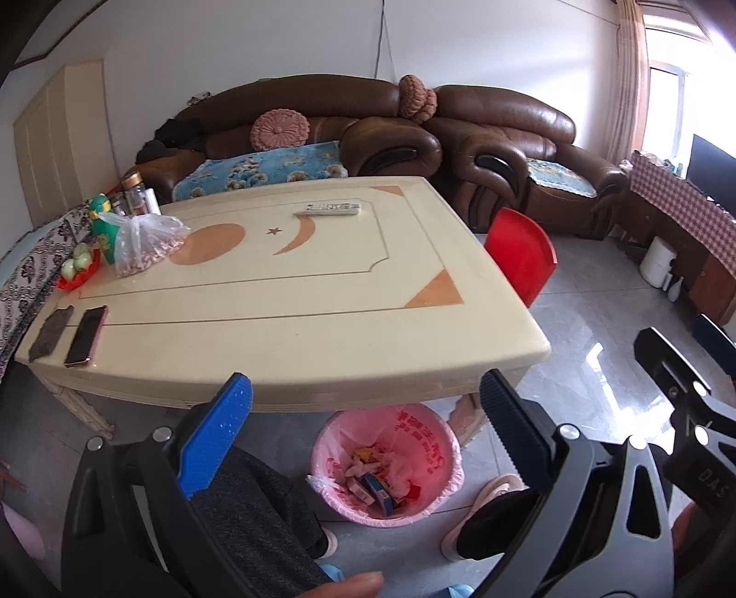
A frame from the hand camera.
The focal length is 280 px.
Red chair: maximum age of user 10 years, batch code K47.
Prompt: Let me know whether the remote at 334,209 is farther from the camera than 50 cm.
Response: Yep

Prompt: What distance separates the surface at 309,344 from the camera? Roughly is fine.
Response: ~38 cm

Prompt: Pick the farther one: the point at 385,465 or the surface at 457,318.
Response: The point at 385,465

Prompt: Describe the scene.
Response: A cream table with a moon and star design stands in a living room, with brown leather sofas behind it. A phone, a plastic bag and a remote are among the things on the table, and a pink-lined bin sits on the floor in front of it. Dark gripper jaws and part of a person's legs are visible in the foreground.

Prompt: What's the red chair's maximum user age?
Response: The red chair's maximum user age is 10 years.

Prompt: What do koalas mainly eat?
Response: Koalas mainly eat eucalyptus leaves.

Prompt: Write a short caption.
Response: A cream table in a living room with brown leather sofas and a pink-lined bin on the floor.

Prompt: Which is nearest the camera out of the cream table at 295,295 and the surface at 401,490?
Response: The cream table at 295,295

